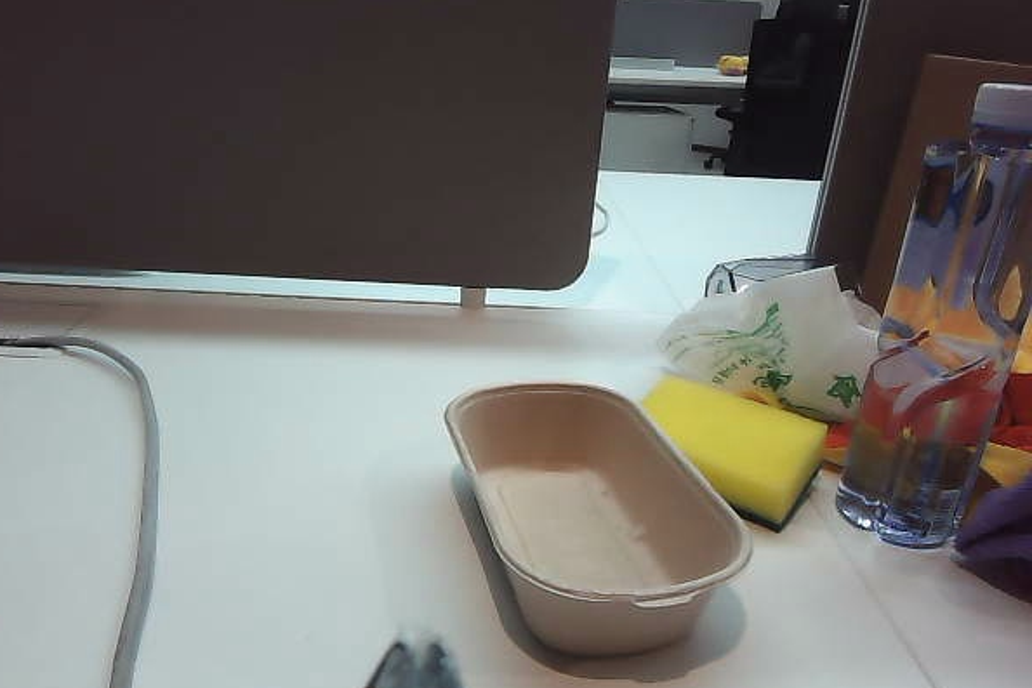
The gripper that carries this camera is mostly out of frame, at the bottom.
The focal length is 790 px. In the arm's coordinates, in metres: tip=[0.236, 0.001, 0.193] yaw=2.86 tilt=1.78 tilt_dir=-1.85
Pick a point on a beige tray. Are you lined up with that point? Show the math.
Beige tray: pixel (589, 516)
Where the gripper would land if lowered vertically: below the image
Gap right in the image ≈ 0.057 m
Gap up in the image ≈ 0.292 m
Image right, in the arm's axes = (cos(yaw), sin(yaw)) = (cos(2.86), sin(2.86)) = (-0.961, 0.278)
Image up, in the arm's axes = (-sin(yaw), cos(yaw)) = (-0.278, -0.961)
Move = gap right * image right + gap up * image up = 0.057 * (-0.961, 0.278) + 0.292 * (-0.278, -0.961) = (-0.136, -0.265) m
Target = tip + move = (0.236, 0.001) + (-0.136, -0.265) = (0.100, -0.264) m
Distance to move = sqrt((-0.136)^2 + (-0.265)^2) = 0.298 m
Lined up (within 0.02 m)? 0.298 >= 0.02, so no
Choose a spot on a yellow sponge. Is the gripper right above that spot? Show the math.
Yellow sponge: pixel (737, 442)
Where the gripper would land if lowered vertically: below the image
Gap right in the image ≈ 0.139 m
Gap up in the image ≈ 0.320 m
Image right, in the arm's axes = (cos(yaw), sin(yaw)) = (cos(2.86), sin(2.86)) = (-0.961, 0.278)
Image up, in the arm's axes = (-sin(yaw), cos(yaw)) = (-0.278, -0.961)
Move = gap right * image right + gap up * image up = 0.139 * (-0.961, 0.278) + 0.320 * (-0.278, -0.961) = (-0.223, -0.269) m
Target = tip + move = (0.236, 0.001) + (-0.223, -0.269) = (0.013, -0.268) m
Distance to move = sqrt((-0.223)^2 + (-0.269)^2) = 0.349 m
Lined up (within 0.02 m)? 0.349 >= 0.02, so no
